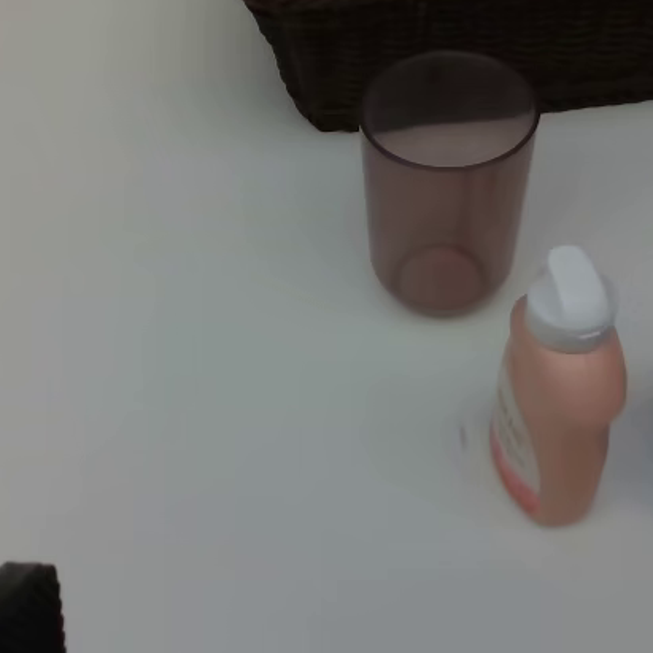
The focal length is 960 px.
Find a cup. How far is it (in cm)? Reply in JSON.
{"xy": [450, 177], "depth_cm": 36.3}
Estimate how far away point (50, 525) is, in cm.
39.3
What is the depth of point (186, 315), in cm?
45.4
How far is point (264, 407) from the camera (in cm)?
42.3
